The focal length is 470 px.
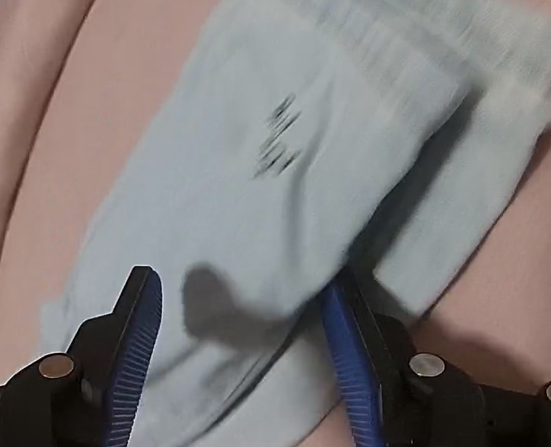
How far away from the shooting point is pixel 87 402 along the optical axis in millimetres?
73

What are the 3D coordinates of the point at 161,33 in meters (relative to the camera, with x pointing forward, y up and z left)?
(0.261, 0.113, 0.068)

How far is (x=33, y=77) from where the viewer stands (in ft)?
1.65

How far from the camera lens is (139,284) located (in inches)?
4.28

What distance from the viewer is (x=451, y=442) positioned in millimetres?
62

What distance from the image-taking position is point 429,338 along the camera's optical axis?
10.1 cm

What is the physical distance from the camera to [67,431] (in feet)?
0.22

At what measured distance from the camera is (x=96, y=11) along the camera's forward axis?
0.47 metres

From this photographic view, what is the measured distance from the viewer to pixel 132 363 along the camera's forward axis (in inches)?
3.54

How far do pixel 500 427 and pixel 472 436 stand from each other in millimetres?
10

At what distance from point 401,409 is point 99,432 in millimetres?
50

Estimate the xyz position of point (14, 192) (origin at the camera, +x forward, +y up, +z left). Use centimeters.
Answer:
(53.8, 3.0, 33.2)

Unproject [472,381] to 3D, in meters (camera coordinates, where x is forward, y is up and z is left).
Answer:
(0.075, -0.029, -0.034)

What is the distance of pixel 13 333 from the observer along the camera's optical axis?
0.46 meters
